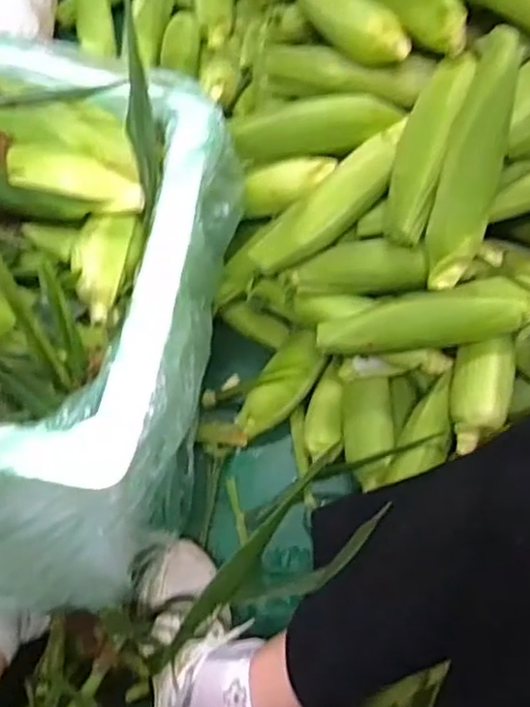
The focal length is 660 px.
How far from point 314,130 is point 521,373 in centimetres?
34.9

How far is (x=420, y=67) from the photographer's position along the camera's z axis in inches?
28.69

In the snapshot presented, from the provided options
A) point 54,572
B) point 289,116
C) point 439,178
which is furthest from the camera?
point 289,116

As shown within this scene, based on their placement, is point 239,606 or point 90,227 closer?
point 90,227

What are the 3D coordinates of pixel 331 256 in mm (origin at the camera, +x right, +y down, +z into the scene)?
(73, -104, 725)

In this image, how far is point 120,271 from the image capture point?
552 mm

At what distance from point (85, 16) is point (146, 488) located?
88.1 cm

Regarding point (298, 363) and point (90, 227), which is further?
point (298, 363)

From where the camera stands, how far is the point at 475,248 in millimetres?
670

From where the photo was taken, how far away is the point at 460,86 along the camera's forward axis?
67.8 centimetres

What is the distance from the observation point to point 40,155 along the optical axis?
0.58 metres

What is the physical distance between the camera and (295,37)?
830mm

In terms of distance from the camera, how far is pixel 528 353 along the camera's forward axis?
689 mm

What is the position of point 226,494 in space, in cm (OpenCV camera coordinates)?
(-4.8, 17.5, 80.1)

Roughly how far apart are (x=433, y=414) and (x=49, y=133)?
48.0cm

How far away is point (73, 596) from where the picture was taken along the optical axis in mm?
584

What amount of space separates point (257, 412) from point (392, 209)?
28.9 centimetres

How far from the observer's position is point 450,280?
0.68 metres

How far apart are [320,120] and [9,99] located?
0.32 metres

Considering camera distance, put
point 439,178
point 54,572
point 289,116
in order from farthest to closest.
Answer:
point 289,116
point 439,178
point 54,572

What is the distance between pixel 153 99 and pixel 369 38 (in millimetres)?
244

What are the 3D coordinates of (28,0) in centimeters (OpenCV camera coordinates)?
(-36.4, -53.9, 104.7)

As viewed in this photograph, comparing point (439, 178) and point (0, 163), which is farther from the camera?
point (439, 178)
